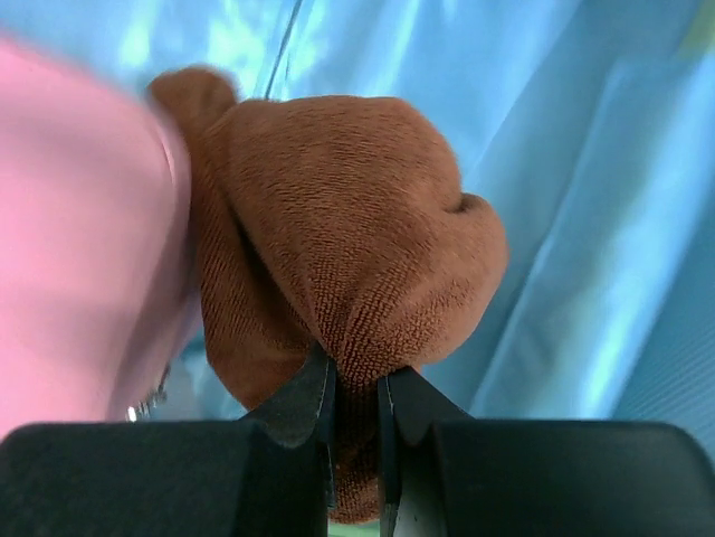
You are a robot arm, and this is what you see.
For the spot at (183, 24) versus the brown cloth at pixel (346, 246), the deeper object is the spot at (183, 24).
The z-distance from the camera to the spot at (439, 94) is 30.0 centimeters.
The spot at (623, 235) sits 24.2 centimeters from the camera.
Going straight from the brown cloth at pixel (346, 246) to the spot at (439, 94) covers 23.0 centimeters.
The camera is separated from the spot at (270, 162) by 11.9 centimeters.
